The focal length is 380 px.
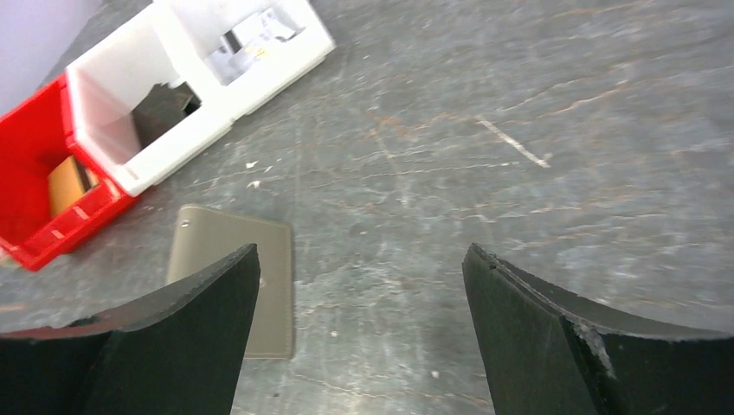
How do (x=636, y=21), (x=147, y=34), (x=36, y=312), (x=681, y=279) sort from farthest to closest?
(x=147, y=34)
(x=36, y=312)
(x=636, y=21)
(x=681, y=279)

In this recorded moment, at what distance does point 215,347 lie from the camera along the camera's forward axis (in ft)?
0.341

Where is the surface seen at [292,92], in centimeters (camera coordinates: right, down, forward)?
(-7.4, -11.9, 38.3)

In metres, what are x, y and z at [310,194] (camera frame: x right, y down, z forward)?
(-0.046, -0.012, 0.317)

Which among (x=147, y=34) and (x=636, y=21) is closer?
(x=636, y=21)

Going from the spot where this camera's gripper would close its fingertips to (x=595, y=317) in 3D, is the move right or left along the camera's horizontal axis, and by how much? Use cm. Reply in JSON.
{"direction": "right", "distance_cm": 4.8}

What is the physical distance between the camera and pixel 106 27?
61.8 cm

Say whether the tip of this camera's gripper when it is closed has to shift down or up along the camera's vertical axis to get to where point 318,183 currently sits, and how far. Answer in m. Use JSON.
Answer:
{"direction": "up", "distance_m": 0.038}

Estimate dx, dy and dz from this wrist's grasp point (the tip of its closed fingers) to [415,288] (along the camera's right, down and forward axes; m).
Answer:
(0.035, 0.037, 0.102)

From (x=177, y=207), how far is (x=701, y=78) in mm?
436

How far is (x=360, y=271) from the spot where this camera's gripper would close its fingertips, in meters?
0.125

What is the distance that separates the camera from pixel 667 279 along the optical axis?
0.678 ft

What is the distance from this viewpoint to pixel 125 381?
0.066m

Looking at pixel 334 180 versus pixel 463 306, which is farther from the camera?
pixel 334 180

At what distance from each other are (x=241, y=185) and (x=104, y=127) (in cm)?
15.9

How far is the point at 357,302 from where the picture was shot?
261 mm

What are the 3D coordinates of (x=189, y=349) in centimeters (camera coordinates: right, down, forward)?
(-4.2, 3.4, 8.9)

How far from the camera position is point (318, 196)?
31.4 centimetres

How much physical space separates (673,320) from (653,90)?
0.520ft

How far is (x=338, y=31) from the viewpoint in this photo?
0.403 m

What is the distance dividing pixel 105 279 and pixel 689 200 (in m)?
0.466

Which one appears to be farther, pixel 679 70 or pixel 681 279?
pixel 679 70

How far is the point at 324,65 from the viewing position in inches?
15.18

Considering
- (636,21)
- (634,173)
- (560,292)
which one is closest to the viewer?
(560,292)

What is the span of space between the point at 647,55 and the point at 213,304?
1.083 ft

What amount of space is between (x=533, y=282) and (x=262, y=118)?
1.103 feet

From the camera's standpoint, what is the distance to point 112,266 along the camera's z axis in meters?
0.359
